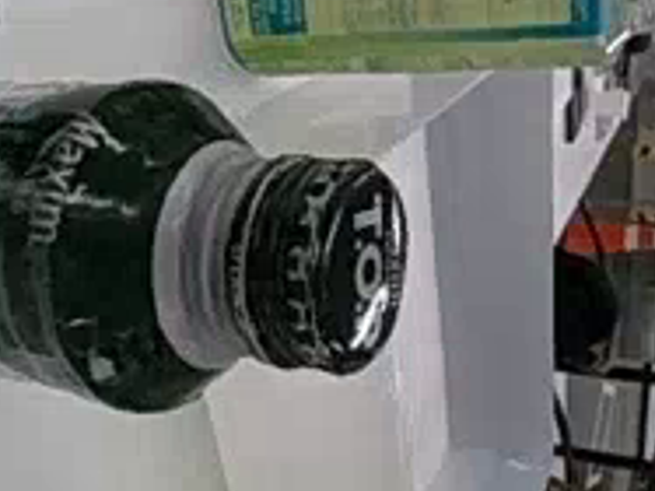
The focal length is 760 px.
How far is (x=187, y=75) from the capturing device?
0.29m

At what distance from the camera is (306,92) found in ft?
1.13

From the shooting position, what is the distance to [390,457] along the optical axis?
0.27 metres

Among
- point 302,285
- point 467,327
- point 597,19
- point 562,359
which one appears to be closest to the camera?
point 302,285

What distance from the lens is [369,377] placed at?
0.25 m

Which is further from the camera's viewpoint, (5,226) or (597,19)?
(597,19)

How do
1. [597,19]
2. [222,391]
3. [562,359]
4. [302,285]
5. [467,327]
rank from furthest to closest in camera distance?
1. [562,359]
2. [467,327]
3. [222,391]
4. [597,19]
5. [302,285]

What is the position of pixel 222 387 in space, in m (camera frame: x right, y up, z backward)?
(-0.042, -0.057, -0.302)

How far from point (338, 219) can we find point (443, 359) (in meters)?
0.47

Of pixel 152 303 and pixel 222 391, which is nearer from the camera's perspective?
pixel 152 303

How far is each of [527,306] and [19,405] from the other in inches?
14.58

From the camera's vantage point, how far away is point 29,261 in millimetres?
125

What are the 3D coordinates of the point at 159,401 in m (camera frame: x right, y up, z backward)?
(-0.031, -0.029, -0.141)

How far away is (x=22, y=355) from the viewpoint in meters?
0.14

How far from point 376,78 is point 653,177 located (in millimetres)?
6925

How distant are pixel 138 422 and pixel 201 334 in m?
0.16

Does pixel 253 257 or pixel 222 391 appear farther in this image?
pixel 222 391

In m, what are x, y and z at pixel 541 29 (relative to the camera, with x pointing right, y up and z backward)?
(0.071, 0.071, -0.254)

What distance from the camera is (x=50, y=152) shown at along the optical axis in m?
0.13

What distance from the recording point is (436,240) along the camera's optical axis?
53.2 centimetres

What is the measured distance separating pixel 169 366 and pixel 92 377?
1.3 cm

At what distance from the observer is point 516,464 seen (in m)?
0.56
